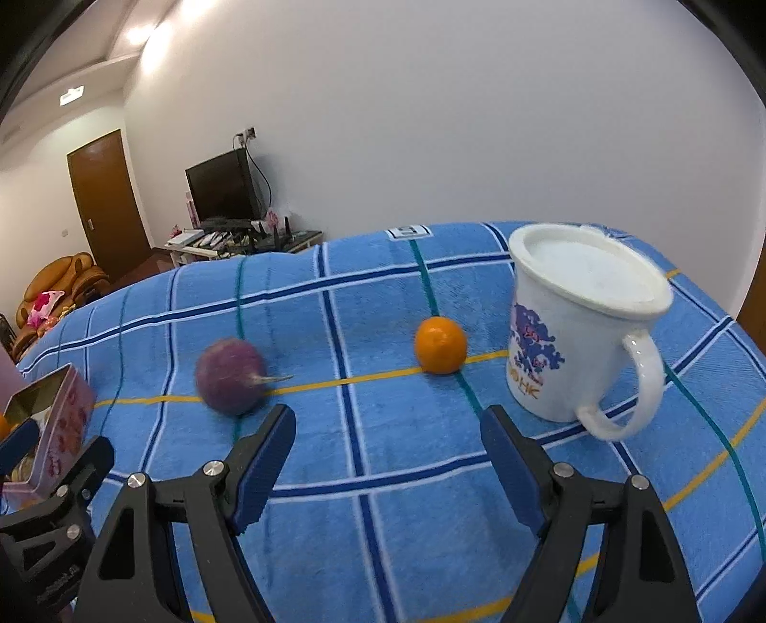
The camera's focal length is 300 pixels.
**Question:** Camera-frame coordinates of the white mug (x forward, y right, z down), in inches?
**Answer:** (4.0, 3.3, -0.5)

